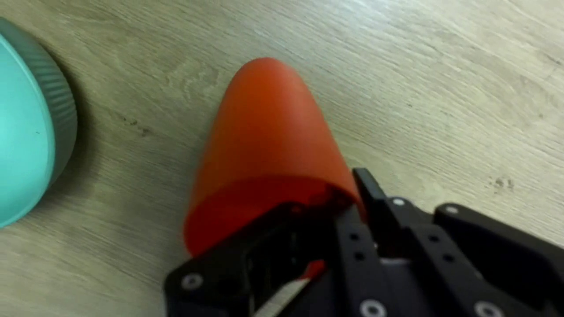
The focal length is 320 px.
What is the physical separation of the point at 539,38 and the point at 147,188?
1.054 ft

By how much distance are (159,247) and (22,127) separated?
0.141 meters

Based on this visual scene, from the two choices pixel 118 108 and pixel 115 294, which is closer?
pixel 118 108

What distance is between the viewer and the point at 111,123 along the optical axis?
0.823 feet

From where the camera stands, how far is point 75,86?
0.241m

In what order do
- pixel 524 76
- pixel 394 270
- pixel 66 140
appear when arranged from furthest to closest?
pixel 524 76 → pixel 66 140 → pixel 394 270

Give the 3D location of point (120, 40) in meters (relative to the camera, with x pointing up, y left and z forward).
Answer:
(0.086, 0.117, 0.231)

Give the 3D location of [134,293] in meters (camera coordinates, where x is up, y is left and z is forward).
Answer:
(-0.126, 0.140, 0.303)

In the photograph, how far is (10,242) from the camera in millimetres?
284

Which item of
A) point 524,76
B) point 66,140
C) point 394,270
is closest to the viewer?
point 394,270

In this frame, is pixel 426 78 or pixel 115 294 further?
pixel 115 294

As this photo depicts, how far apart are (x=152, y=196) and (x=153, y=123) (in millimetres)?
63

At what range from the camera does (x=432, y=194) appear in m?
0.275

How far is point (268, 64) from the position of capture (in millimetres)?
221

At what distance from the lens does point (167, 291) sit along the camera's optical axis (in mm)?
80

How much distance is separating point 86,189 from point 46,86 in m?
0.112

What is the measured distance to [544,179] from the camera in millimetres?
272

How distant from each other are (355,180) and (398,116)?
0.358 ft

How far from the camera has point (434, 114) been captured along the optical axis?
25.2 centimetres

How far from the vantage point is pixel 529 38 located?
0.235 meters

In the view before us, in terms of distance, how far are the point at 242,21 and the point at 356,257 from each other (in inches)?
7.64

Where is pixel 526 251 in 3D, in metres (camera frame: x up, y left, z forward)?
(-0.028, -0.073, 0.098)
